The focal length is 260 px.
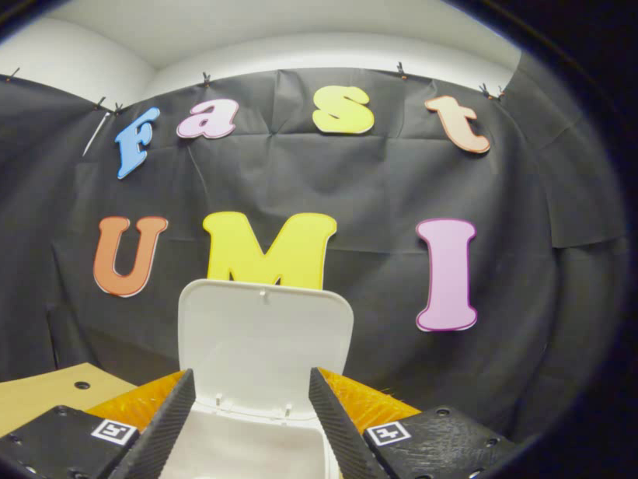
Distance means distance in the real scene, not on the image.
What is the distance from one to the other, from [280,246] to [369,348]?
0.359 meters

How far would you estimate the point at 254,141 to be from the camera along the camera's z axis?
0.715m

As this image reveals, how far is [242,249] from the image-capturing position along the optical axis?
61.5 cm

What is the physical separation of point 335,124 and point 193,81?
31.96 inches

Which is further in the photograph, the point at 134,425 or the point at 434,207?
the point at 434,207

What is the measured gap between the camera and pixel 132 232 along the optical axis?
2.105 feet

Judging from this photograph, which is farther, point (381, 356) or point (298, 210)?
point (298, 210)

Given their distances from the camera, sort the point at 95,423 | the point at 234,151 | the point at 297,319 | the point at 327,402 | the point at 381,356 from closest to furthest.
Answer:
the point at 95,423 < the point at 327,402 < the point at 297,319 < the point at 381,356 < the point at 234,151

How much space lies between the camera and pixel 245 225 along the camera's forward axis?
0.630 meters

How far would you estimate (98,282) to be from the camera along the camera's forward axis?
58.7 cm

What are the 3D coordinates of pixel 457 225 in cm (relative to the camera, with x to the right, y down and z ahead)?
(36.3, -5.1, 56.9)

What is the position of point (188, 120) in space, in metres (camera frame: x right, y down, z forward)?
(-0.452, -0.538, 0.745)

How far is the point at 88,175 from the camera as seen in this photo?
2.320 feet

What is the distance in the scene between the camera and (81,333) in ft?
1.738

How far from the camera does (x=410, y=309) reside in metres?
0.539

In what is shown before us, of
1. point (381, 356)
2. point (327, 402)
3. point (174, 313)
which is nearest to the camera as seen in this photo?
point (327, 402)

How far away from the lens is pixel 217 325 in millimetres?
240

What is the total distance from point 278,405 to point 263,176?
0.627 m

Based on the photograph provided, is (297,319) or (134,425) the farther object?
(297,319)

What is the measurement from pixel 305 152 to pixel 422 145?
0.356 metres

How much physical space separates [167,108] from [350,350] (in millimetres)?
1220

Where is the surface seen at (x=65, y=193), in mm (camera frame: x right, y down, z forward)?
(-1061, -285, 629)

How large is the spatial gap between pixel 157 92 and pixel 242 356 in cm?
145.6
